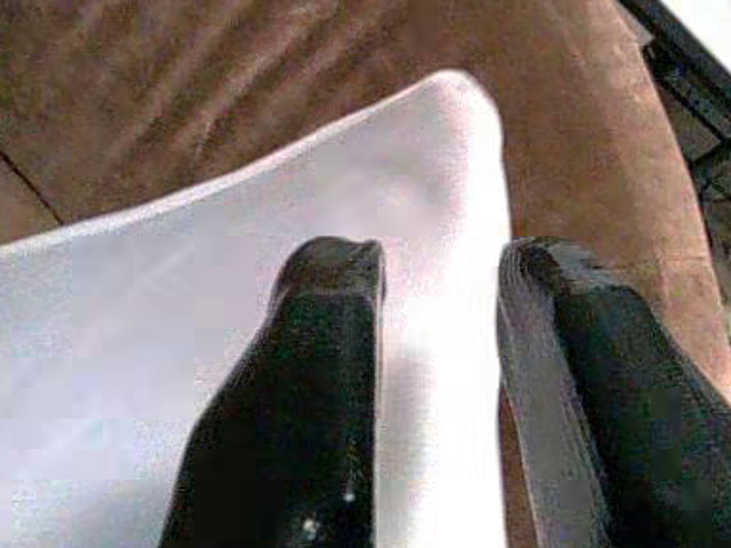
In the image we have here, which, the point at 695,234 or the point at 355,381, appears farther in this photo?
the point at 695,234

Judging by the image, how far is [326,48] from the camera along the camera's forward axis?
460 millimetres

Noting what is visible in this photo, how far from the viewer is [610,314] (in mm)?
72

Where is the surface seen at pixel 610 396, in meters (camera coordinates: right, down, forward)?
(0.020, 0.010, 0.065)

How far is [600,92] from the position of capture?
0.460 m

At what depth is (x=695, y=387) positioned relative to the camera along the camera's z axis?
6.7 centimetres

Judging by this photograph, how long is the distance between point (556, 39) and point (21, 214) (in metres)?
0.392

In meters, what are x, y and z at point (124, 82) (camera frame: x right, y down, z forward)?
(-0.157, -0.124, 0.491)

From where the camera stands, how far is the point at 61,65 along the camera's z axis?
497mm

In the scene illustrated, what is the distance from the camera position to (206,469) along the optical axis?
0.063m

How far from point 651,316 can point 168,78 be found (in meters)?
0.455

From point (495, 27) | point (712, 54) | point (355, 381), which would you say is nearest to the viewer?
point (355, 381)

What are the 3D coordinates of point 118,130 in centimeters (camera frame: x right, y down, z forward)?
(-16.5, -9.5, 50.7)

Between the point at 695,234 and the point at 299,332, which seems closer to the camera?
the point at 299,332

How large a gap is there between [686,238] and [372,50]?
22.3 cm

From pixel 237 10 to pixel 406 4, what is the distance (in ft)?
0.341

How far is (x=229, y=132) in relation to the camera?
48.6 cm

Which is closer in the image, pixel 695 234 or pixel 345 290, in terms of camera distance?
pixel 345 290

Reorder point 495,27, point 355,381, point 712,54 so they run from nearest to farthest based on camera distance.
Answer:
1. point 355,381
2. point 495,27
3. point 712,54

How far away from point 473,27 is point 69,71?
0.865 ft

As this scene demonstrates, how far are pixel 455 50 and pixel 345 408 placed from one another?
1.367 ft

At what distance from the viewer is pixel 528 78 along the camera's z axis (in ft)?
1.479

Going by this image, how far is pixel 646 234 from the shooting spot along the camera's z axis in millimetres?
450
